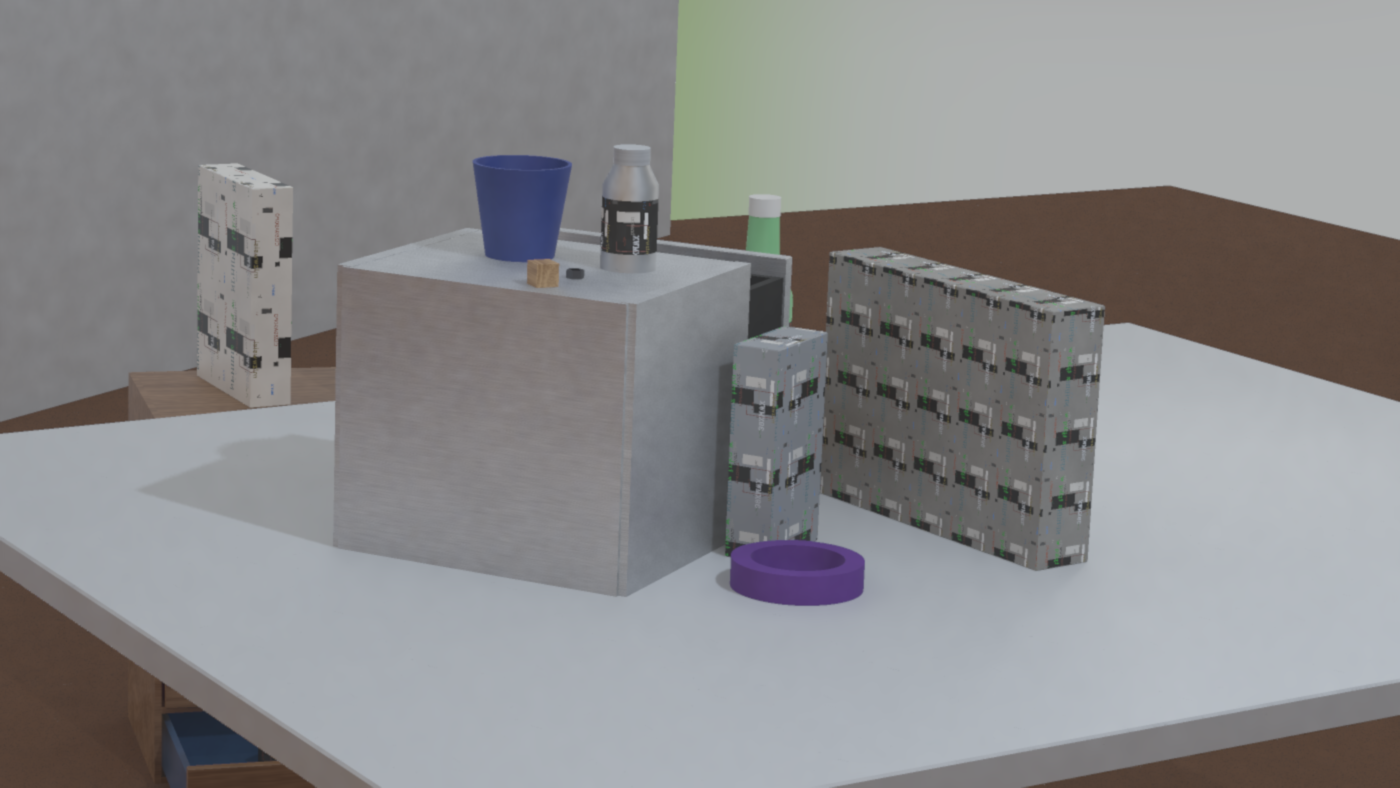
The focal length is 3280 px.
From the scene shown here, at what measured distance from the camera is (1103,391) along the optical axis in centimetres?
337.1

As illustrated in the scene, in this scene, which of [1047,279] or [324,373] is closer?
[324,373]

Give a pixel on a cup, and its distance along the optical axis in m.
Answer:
[521, 204], 2.657 m

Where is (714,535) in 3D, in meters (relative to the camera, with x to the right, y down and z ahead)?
(0.012, 0.117, 2.714)

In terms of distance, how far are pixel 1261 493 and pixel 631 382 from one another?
0.722 metres

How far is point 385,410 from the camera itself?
8.640 feet

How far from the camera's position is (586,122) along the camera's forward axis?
7.568 metres

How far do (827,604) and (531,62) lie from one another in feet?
15.908

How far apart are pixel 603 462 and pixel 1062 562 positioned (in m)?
0.413

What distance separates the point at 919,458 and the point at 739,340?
205 mm

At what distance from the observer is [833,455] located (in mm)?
2894

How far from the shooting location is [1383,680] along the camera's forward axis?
243.9cm

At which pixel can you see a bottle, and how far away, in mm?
(629, 212), 2635 mm

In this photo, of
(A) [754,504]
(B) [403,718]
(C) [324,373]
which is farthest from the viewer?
(C) [324,373]

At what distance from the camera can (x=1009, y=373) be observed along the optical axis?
2695 millimetres

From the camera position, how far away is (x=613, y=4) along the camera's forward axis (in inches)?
299.28

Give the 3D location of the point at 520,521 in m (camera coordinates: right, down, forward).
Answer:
(-0.142, 0.101, 2.598)

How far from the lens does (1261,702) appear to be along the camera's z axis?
7.792 feet

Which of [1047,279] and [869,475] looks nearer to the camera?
[869,475]
